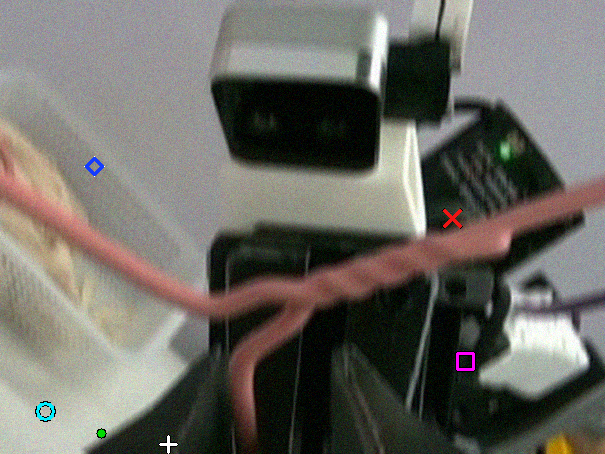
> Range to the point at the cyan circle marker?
About 27.0 inches
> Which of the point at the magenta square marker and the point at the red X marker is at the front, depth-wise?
The point at the red X marker
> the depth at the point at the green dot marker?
About 28.6 inches
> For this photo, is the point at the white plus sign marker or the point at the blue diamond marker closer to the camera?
The point at the white plus sign marker
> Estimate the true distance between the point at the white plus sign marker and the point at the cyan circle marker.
About 26.0 inches
